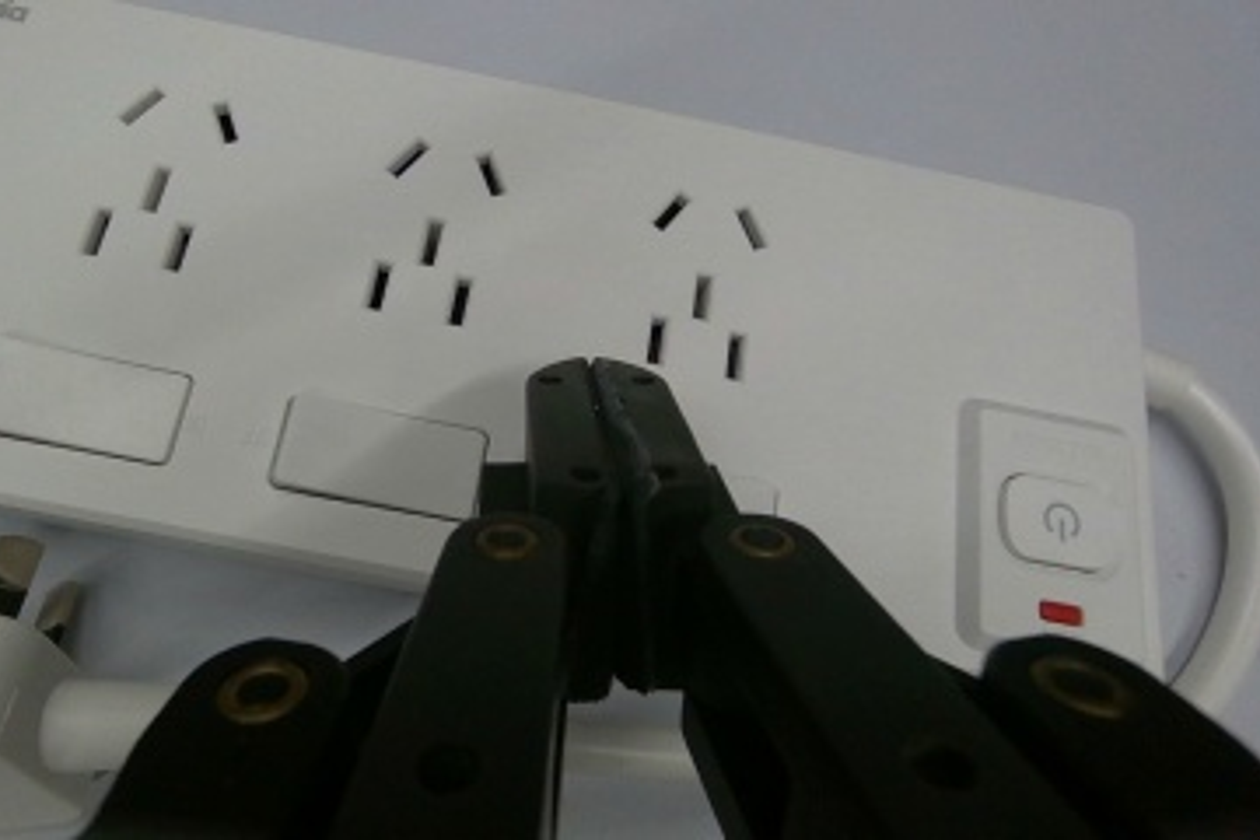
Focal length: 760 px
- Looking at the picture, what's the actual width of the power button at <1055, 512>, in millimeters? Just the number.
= 17
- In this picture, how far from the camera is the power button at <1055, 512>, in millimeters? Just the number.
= 115
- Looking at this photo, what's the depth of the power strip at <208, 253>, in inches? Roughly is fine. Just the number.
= 5
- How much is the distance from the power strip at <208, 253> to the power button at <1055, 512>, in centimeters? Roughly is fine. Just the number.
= 14
